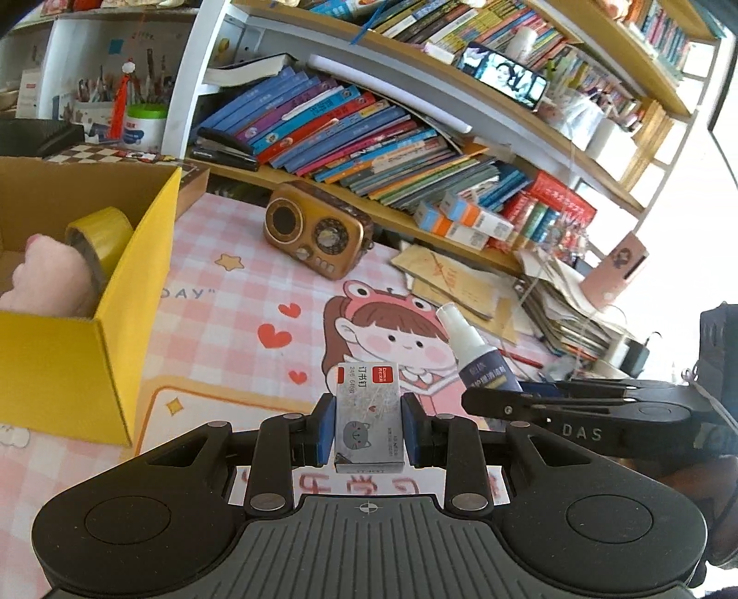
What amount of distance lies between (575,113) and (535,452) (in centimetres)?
62.8

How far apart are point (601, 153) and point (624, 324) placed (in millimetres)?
334

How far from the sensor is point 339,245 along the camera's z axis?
0.409 metres

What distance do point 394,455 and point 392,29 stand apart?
627 mm

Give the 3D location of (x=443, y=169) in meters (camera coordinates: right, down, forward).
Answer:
(0.139, -0.283, 0.603)

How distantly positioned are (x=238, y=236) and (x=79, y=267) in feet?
0.835

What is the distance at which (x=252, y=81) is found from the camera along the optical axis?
1.491 feet

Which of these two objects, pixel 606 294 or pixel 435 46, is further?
pixel 606 294

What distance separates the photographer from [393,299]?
46.6cm

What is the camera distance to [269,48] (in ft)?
1.845

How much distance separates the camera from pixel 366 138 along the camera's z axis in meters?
0.561

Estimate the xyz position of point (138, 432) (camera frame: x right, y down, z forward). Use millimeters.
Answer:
(-165, 81, 194)

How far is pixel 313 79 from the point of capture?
48.6cm

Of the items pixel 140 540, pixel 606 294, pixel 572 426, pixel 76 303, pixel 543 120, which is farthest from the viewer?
pixel 606 294

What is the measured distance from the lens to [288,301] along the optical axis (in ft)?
1.230

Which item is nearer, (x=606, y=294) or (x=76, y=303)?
(x=76, y=303)

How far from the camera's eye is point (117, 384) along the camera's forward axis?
15.1 centimetres

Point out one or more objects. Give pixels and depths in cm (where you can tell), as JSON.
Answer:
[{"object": "pink plush", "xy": [50, 286]}, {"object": "small staple box", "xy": [367, 414], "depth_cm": 14.0}, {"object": "pink cartoon desk mat", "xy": [240, 322], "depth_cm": 31.9}, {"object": "yellow tape roll", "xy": [99, 240], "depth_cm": 20.6}]
